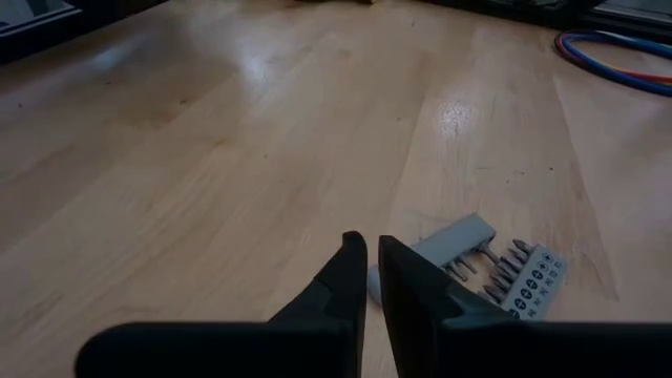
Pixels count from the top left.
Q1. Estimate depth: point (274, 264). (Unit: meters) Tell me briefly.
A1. That's 0.176 metres.

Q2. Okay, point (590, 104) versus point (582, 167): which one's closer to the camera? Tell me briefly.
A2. Point (582, 167), I think.

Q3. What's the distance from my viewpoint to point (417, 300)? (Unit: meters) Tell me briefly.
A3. I'd estimate 0.067 metres.

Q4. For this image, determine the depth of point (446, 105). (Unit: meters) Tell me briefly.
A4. Approximately 0.308 metres.

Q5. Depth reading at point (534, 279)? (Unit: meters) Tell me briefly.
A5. The camera is 0.175 metres from point (534, 279).

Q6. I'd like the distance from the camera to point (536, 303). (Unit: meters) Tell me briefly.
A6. The camera is 0.165 metres from point (536, 303).

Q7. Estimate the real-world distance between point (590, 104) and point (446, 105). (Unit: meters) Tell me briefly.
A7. Close to 0.157 metres.

